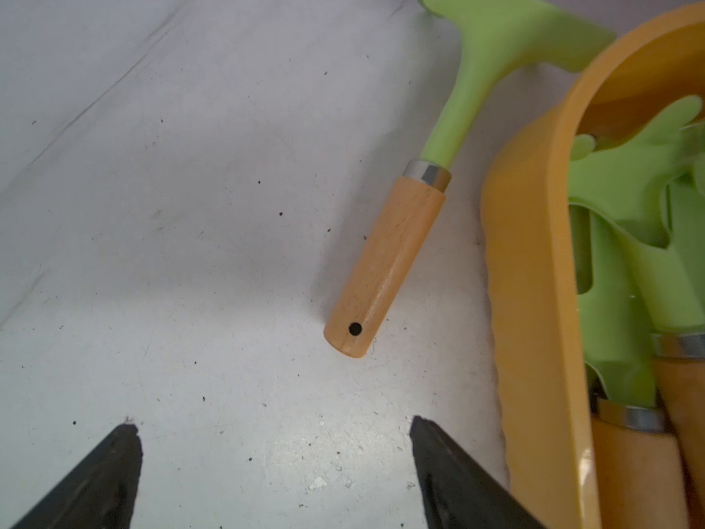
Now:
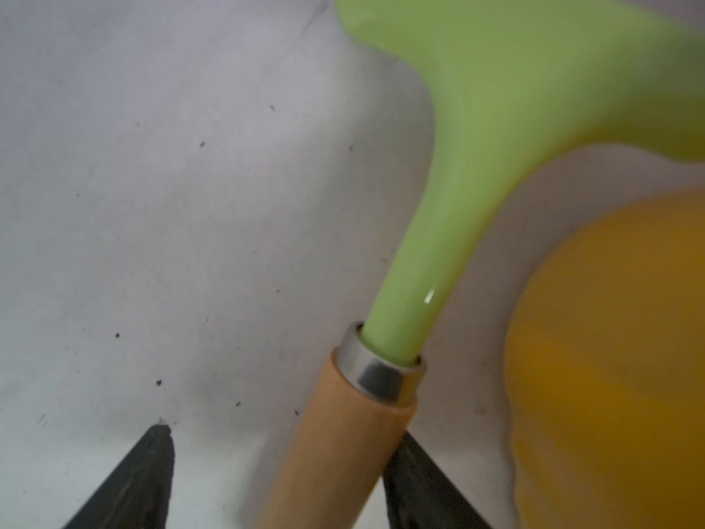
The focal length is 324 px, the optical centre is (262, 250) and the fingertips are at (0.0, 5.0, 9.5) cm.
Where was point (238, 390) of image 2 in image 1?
[330, 221]
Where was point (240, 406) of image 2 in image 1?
[330, 231]
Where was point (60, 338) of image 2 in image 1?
[222, 181]
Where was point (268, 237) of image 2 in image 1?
[358, 128]
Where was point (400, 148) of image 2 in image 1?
[436, 84]
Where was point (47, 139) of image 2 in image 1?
[235, 63]
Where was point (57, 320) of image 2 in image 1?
[222, 170]
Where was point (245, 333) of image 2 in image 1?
[338, 185]
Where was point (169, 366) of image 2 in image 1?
[288, 203]
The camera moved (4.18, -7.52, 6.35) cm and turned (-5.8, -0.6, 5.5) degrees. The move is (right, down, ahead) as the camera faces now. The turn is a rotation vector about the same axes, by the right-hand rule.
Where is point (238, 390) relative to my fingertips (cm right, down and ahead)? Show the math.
In image 1: (330, 221)
Lens distortion: small
Without the rotation = (330, 221) rotated by (5.8, 0.6, -5.5) degrees = (330, 181)
Disparity in y = 181 − 390 = -209 px
Pixels from centre = 181 − 250 = -69 px
Depth = (focal length × move down − pixels from centre × move ahead) ÷ disparity = (324 × (-7.52) − (-69) × 6.35) ÷ (-209) = (-2436.48 − (-438.15)) ÷ (-209) = -1998.33 ÷ (-209) = 9.6 cm
Right of the camera ≈ -0.7 cm
Down from the camera ≈ 3.9 cm
Offset = (right, down, depth) − fingertips = (-0.7, 3.9, 9.6) − (0.0, 5.0, 9.5) = (-0.7, -1.1, 0.1) cm
Is that point where the fingertips would close? maybe
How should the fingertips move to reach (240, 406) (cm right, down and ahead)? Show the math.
In image 1: (330, 231)
Lens distortion: small
Without the rotation = (330, 231) rotated by (5.8, 0.6, -5.5) degrees = (331, 191)
Disparity in y = 191 − 406 = -215 px
Pixels from centre = 191 − 250 = -59 px
Depth = (focal length × move down − pixels from centre × move ahead) ÷ disparity = (324 × (-7.52) − (-59) × 6.35) ÷ (-215) = (-2436.48 − (-374.65)) ÷ (-215) = -2061.83 ÷ (-215) = 9.6 cm
Right of the camera ≈ -0.7 cm
Down from the camera ≈ 4.3 cm
Offset = (right, down, depth) − fingertips = (-0.7, 4.3, 9.6) − (0.0, 5.0, 9.5) = (-0.7, -0.7, 0.1) cm
Is that point where the fingertips would close? yes
